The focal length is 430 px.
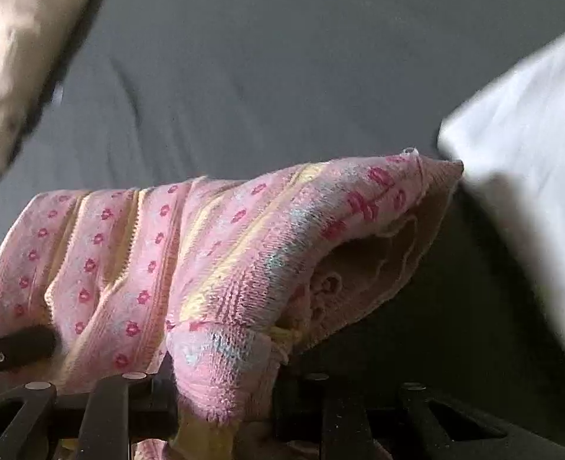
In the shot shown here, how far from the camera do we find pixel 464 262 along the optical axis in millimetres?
222

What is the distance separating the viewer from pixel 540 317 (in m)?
0.191

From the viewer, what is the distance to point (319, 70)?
13.03 inches

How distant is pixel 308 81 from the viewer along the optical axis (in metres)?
0.332

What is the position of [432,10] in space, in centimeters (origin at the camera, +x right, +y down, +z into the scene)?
(11.7, -16.4, 29.1)

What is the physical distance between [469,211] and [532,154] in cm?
6.2

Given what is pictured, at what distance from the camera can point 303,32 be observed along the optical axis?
358 millimetres

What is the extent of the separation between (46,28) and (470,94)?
2.329 ft

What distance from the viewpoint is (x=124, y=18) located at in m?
0.602

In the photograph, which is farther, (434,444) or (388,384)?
(388,384)

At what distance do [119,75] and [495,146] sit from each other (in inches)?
19.22

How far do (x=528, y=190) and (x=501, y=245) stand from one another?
0.163 ft

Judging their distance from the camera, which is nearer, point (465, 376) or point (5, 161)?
point (465, 376)

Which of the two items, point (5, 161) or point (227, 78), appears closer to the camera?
point (227, 78)

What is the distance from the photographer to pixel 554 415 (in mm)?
168

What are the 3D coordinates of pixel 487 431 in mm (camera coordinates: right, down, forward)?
(39, 36, 69)

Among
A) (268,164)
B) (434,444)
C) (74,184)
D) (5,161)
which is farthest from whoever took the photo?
(5,161)

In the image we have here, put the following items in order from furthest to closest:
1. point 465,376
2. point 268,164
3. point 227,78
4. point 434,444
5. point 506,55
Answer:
1. point 227,78
2. point 268,164
3. point 506,55
4. point 465,376
5. point 434,444

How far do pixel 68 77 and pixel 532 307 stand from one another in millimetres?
704

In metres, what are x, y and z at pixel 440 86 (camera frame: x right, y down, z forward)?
(0.105, -0.093, 0.267)

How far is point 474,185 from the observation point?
19.1cm

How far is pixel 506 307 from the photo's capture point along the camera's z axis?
202mm

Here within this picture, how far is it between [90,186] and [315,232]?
424 mm
